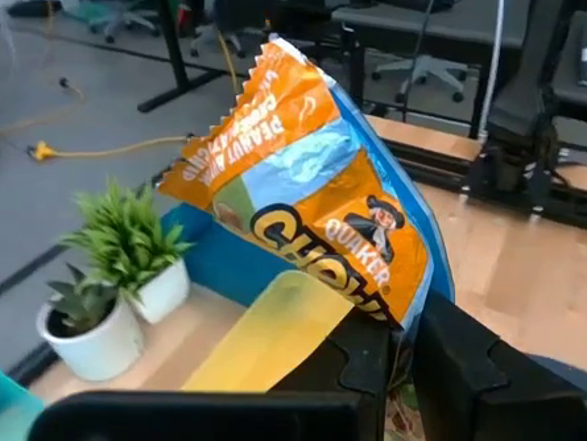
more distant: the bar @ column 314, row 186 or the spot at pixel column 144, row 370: the spot at pixel column 144, row 370
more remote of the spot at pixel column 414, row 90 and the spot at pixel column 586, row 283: the spot at pixel column 414, row 90
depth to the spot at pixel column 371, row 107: 277 centimeters
